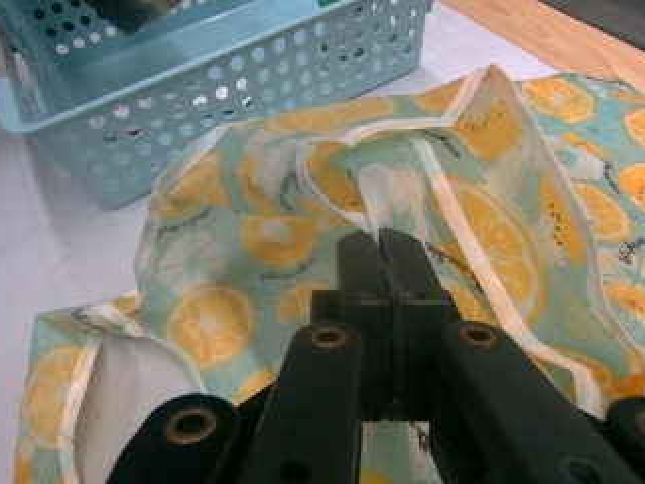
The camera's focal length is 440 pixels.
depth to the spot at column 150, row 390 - 23.4 centimetres
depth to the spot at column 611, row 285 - 23.3 centimetres
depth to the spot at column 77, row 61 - 40.6 centimetres
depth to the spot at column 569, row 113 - 30.4 centimetres
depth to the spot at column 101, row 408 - 23.2 centimetres
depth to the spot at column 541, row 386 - 5.9 centimetres
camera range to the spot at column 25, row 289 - 28.2 centimetres
